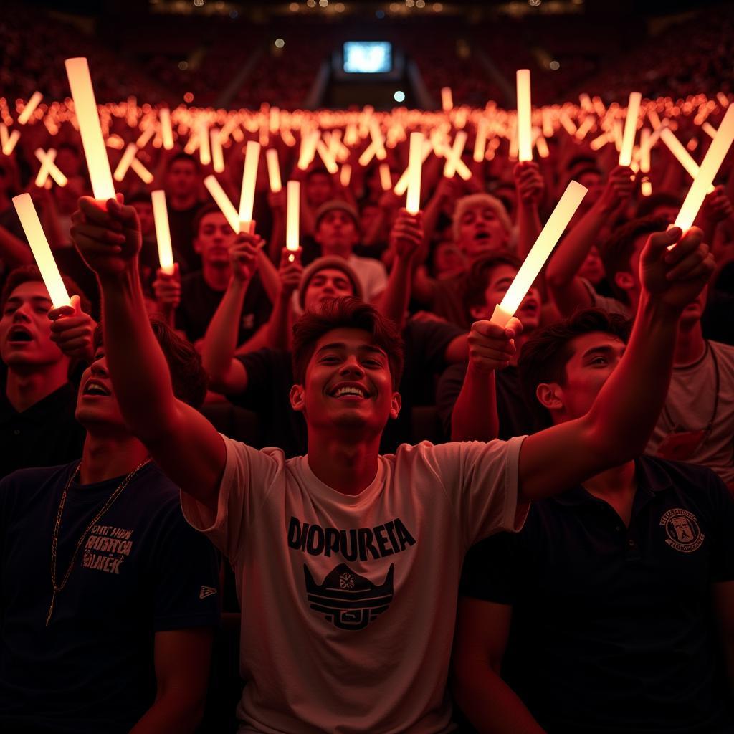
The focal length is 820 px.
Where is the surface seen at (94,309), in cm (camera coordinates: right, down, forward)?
(-108, -23, 325)

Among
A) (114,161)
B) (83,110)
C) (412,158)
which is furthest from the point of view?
(114,161)

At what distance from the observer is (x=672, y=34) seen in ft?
78.7

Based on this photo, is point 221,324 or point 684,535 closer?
point 684,535

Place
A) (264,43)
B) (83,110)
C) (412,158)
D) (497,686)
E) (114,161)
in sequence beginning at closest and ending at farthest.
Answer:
(83,110) → (497,686) → (412,158) → (114,161) → (264,43)

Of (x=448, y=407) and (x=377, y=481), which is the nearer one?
(x=377, y=481)

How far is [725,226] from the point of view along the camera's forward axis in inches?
150

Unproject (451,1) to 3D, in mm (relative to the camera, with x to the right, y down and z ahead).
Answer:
(3393, -14740, 33062)

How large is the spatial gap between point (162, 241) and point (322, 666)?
1392 mm

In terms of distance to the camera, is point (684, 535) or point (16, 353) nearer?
point (684, 535)

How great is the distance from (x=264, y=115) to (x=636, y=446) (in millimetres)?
12321

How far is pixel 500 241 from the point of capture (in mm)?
3807

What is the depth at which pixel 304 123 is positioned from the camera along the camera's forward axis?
12.0 m

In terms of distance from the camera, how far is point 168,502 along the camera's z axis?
5.39 ft

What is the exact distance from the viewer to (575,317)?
6.17ft

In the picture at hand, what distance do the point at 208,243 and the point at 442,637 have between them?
8.47 feet

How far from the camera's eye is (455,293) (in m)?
3.74

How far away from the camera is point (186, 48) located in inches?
1228

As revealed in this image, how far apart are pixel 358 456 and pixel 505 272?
1.40 meters

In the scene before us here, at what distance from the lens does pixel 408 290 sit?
2717 mm

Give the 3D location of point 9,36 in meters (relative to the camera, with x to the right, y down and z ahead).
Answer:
(-7.11, -6.57, 16.33)

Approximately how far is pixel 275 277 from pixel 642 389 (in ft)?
7.54

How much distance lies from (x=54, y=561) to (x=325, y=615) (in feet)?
1.82
